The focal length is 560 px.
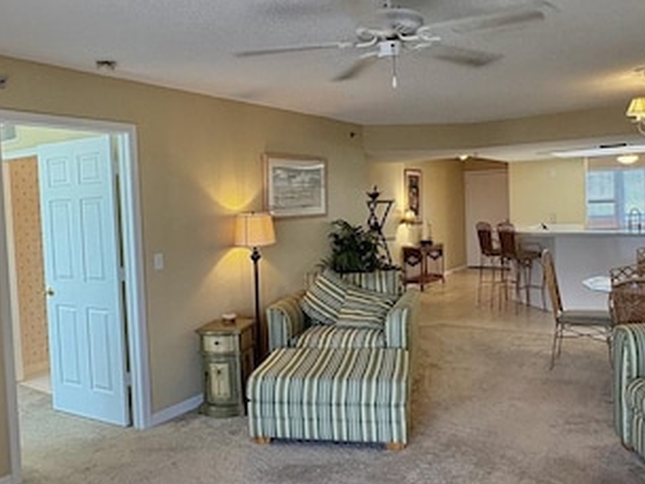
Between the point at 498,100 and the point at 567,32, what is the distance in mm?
2079

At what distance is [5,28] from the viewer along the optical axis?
2708mm

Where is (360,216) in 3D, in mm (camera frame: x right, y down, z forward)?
(441, -303, 6563)

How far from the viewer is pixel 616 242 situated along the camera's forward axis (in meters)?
6.66

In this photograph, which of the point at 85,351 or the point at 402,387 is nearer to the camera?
the point at 402,387

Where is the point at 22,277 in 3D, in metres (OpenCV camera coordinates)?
(-2.86, 0.34, 5.35)

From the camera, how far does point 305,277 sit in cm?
563

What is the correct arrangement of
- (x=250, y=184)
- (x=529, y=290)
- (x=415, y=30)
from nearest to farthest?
(x=415, y=30)
(x=250, y=184)
(x=529, y=290)

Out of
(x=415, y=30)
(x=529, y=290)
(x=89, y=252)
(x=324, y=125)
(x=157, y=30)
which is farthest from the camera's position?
(x=529, y=290)

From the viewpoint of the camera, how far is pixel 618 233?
6611 millimetres

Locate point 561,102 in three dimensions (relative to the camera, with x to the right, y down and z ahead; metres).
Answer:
(2.27, -1.33, 5.33)

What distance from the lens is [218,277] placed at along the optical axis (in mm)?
4597

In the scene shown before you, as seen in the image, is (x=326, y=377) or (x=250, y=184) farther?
(x=250, y=184)

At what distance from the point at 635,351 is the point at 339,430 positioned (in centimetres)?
181

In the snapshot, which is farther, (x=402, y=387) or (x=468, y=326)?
(x=468, y=326)

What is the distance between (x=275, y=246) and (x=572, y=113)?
11.2 ft

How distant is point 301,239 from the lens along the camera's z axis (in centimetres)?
557

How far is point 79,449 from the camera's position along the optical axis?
366cm

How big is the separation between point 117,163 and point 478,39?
249cm

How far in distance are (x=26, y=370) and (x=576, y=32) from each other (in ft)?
17.5

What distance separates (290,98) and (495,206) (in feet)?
26.4

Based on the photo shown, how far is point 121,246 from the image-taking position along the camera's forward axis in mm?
3926

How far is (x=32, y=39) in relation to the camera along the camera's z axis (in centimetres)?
289
